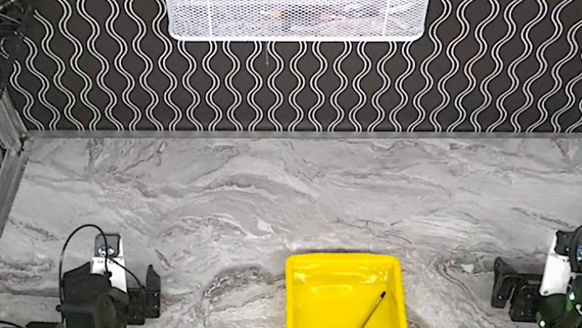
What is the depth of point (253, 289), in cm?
101.2
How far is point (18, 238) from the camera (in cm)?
107.7
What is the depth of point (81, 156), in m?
1.20
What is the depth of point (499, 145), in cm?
121.7
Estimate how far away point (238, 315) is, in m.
0.98
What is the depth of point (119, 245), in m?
0.85
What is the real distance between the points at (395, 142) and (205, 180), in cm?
38.4
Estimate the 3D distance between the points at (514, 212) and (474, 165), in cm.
12.1
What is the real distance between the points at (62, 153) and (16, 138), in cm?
11.8
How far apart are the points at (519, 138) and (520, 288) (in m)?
0.49
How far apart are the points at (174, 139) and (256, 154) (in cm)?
17.0
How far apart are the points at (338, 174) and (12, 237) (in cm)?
60.0
